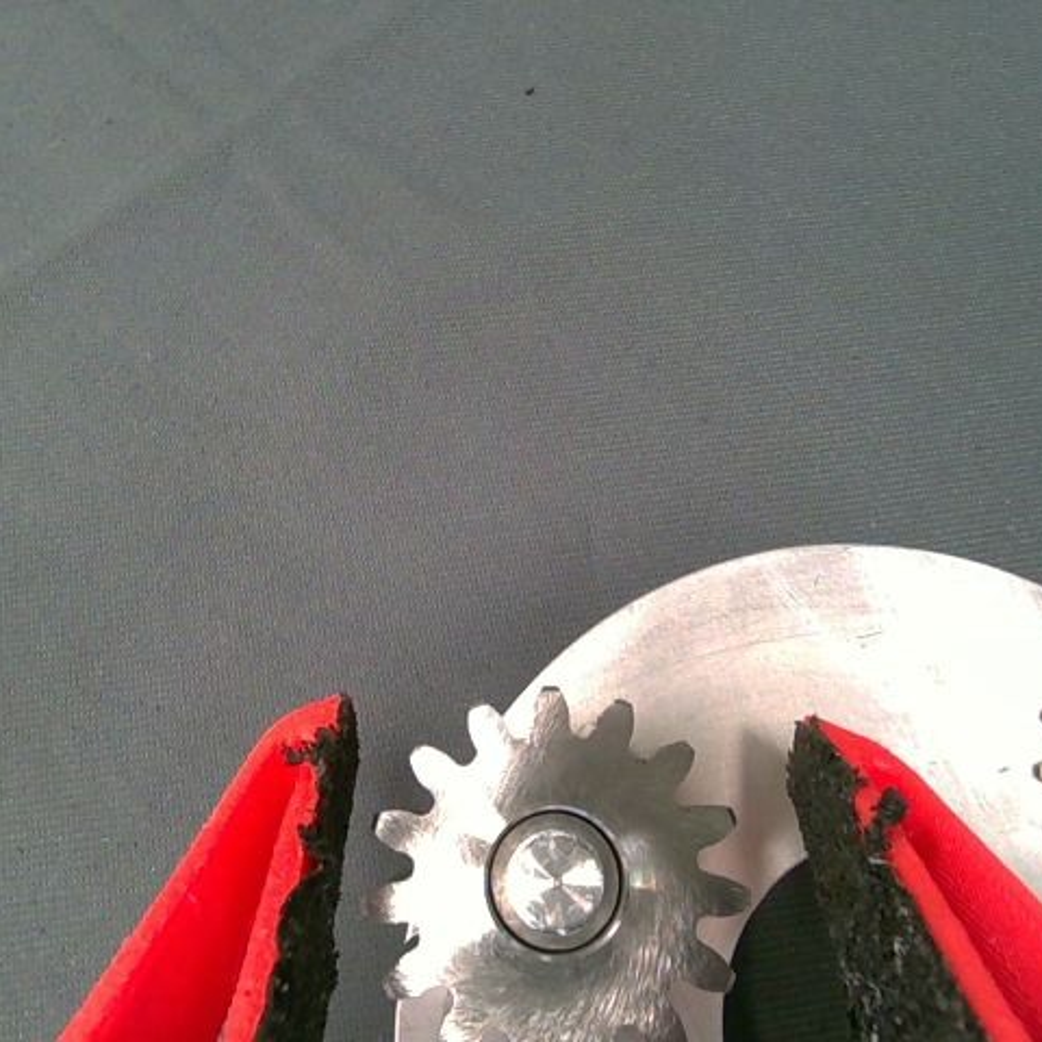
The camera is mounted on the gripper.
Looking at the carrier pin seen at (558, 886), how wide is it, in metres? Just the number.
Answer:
0.013
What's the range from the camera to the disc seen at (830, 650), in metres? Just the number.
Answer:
0.122
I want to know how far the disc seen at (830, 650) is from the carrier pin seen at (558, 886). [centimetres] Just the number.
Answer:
6.0
